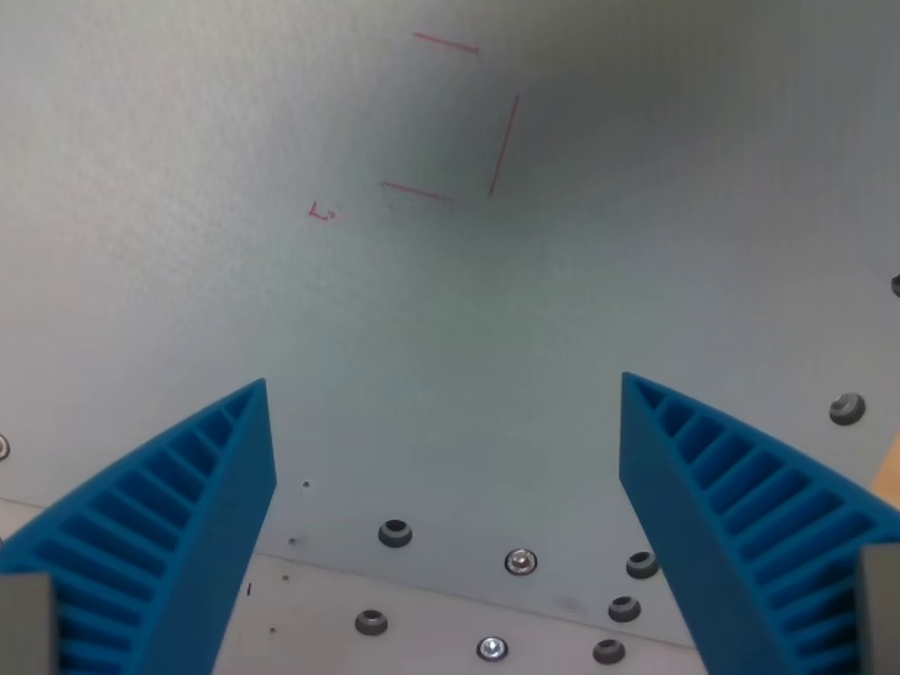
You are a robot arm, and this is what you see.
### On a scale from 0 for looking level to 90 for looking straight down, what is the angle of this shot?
68 deg

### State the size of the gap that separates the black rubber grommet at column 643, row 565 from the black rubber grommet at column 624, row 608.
1.3 centimetres

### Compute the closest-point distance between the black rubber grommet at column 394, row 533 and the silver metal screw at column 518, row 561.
5.2 centimetres

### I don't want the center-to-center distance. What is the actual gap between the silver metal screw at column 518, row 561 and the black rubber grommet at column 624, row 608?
4.9 centimetres

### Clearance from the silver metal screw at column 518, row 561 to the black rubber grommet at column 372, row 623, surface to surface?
7.4 centimetres

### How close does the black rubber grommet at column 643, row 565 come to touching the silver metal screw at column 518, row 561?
4.9 centimetres

